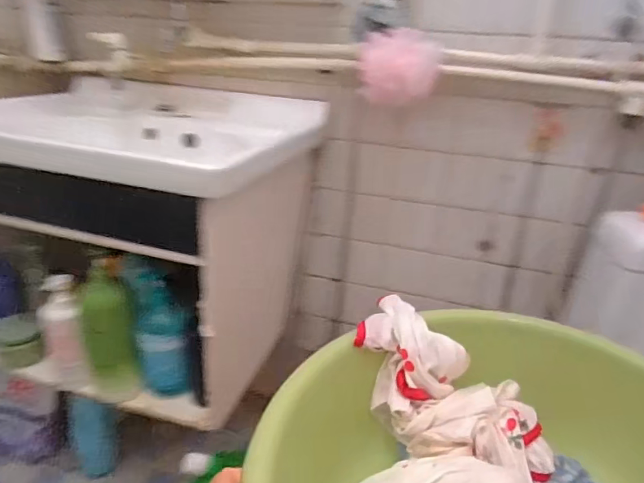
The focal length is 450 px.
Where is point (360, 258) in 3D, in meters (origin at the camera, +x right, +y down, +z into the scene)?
(0.088, 0.037, 1.005)

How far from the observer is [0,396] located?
3.247 feet

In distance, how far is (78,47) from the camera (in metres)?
1.035

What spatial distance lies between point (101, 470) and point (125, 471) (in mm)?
53

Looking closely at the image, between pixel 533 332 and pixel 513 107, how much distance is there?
1.614 ft

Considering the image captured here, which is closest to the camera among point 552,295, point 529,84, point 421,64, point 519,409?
point 519,409

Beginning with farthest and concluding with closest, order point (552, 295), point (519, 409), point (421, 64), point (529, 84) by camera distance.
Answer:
1. point (552, 295)
2. point (529, 84)
3. point (421, 64)
4. point (519, 409)

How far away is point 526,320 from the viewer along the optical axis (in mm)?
518

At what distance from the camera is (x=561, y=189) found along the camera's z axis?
2.802 feet

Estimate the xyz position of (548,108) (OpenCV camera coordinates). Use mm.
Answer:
(411, -242, 816)

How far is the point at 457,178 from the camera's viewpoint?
91.8 centimetres

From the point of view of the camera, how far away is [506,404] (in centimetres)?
45.8

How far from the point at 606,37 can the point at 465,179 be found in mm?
324

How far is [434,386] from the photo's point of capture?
0.469 m

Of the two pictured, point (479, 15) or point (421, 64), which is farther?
point (479, 15)

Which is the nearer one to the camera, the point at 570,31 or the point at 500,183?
the point at 570,31

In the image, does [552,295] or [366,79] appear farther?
[552,295]

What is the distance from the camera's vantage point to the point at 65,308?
739 mm

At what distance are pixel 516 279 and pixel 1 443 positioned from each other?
3.779ft

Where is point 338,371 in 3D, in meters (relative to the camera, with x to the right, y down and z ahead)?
(0.019, 0.143, 0.492)

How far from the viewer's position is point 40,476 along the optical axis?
97.0cm

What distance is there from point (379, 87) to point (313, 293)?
1.590 ft

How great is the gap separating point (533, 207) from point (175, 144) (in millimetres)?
715
